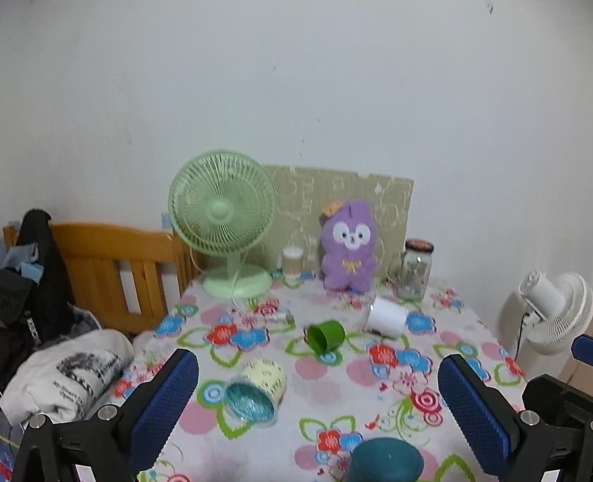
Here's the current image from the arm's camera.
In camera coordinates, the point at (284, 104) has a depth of 669 millimeters.
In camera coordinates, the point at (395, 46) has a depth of 606 millimeters.
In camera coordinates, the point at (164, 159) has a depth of 711 millimeters.
